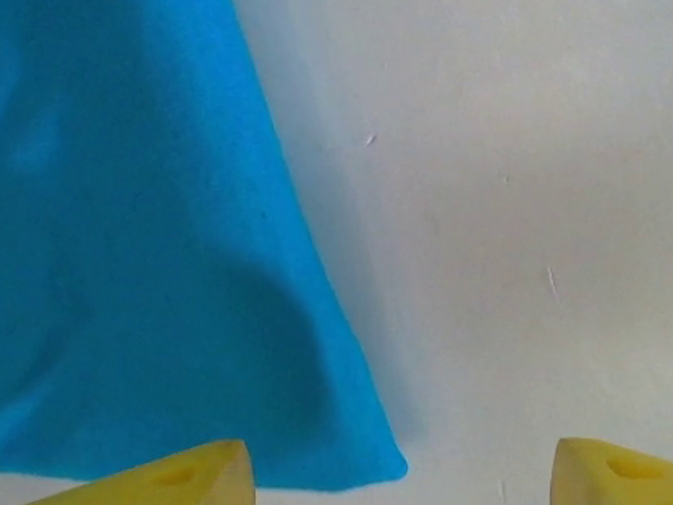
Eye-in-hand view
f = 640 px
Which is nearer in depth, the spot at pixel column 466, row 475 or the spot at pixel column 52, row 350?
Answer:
The spot at pixel column 466, row 475.
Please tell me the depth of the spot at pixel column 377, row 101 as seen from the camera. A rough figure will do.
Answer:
5 in.
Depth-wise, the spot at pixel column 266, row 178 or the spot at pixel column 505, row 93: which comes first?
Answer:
The spot at pixel column 505, row 93.
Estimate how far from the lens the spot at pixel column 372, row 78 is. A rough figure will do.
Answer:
5 in.
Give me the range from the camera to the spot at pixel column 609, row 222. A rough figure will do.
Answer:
4 in.
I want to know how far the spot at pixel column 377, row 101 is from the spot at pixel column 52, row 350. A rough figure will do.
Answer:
5 in.
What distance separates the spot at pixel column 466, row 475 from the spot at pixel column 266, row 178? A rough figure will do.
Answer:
3 in.
